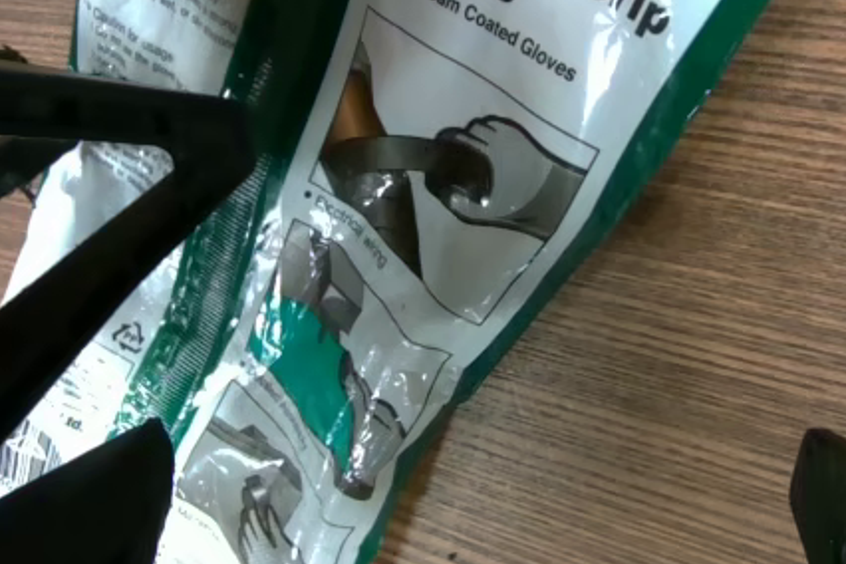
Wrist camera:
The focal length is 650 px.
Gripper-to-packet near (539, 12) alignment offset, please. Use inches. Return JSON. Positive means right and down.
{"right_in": 0.4, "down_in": -2.3}

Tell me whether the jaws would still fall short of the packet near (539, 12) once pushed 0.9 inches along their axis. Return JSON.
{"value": true}

